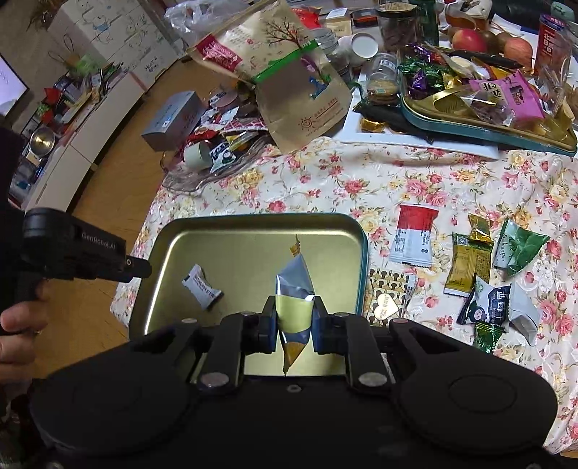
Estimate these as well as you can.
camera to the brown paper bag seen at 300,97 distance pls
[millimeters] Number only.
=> 353
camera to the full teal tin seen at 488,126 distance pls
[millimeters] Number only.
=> 260
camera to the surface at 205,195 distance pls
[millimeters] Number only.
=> 409
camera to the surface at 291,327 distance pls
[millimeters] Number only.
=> 119
